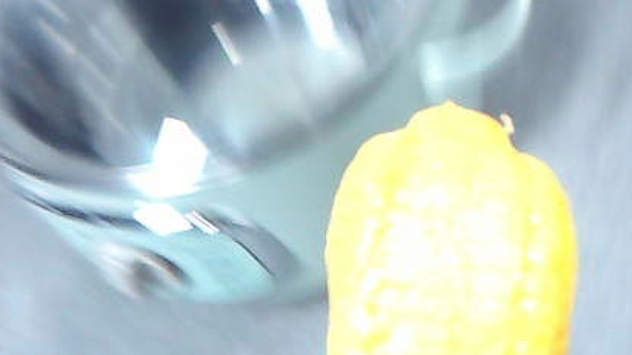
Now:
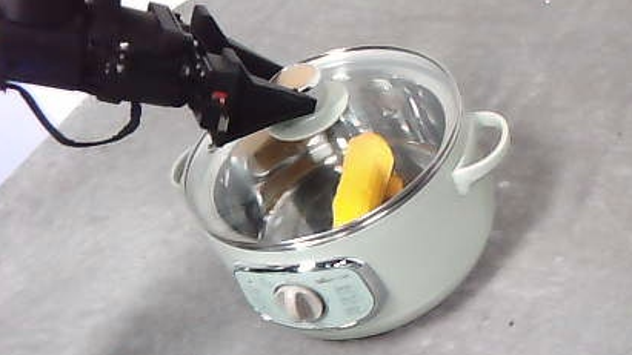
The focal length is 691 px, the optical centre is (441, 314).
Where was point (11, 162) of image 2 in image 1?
out of view
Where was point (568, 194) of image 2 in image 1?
[599, 88]
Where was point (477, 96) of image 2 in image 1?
out of view
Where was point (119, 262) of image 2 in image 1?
out of view
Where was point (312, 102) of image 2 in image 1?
out of view
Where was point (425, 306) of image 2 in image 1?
hidden
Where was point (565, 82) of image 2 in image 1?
out of view
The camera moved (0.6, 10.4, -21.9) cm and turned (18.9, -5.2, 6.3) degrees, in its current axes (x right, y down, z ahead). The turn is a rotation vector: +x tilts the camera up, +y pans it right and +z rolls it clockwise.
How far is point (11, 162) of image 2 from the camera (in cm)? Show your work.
Same point in image 1: out of view, so can't triangulate
Depth: about 93.1 cm
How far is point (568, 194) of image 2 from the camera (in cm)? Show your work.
Same point in image 1: (599, 88)
Lens distortion: small
Corrected for the turn = (599, 88) rotated by (-18.9, 5.2, -6.3) degrees = (644, 302)
Disparity in y = 302 - 194 = 108 px
Pixels from centre = 302 - 314 = -12 px
Depth = (focal length * move down - pixels from centre * move ahead) / disparity = (691 * 10.4 - (-12) * (-21.9)) / 108 = (7186.4 - 262.8) / 108 = 6923.6 / 108 = 64.1 cm
